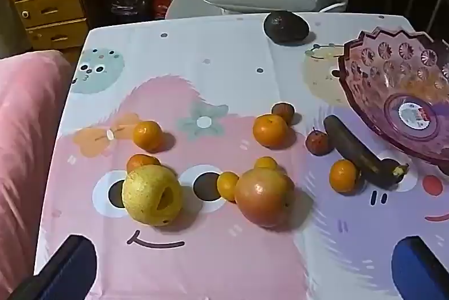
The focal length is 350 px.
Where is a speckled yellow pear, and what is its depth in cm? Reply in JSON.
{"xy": [151, 191], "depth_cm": 36.6}
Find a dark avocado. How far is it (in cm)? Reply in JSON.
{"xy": [285, 28], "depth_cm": 57.8}
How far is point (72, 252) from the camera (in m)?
0.096
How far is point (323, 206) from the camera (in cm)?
42.7
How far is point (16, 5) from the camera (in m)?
1.251
